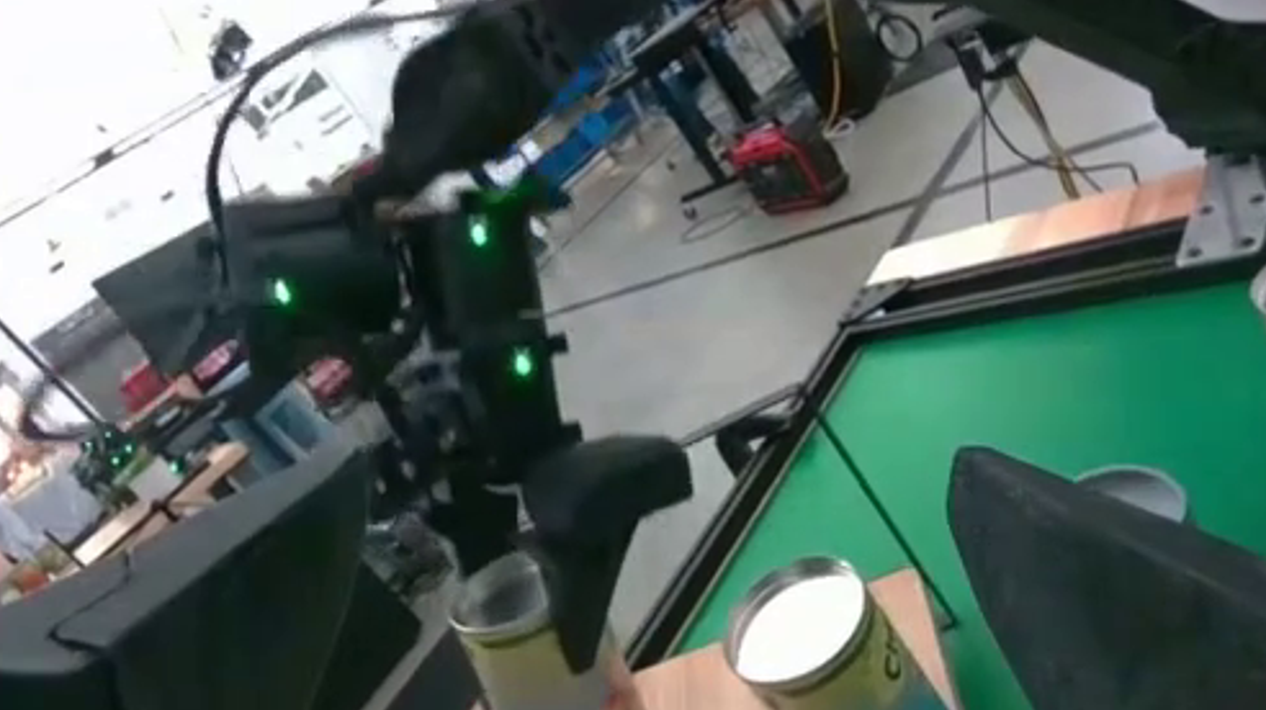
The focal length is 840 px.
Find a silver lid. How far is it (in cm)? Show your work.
Pixel: (798, 616)
Edges: (735, 668), (858, 576)
Span in pixels = sqrt((858 - 735)^2 + (668 - 576)^2) = 154 px
Real span ≈ 6.5 cm
Depth = focal length * real span / span in pixels = 840 * 6.5 / 154 = 35.5 cm
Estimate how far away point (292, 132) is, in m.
4.598
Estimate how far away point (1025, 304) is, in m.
0.673
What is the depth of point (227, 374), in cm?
306.1
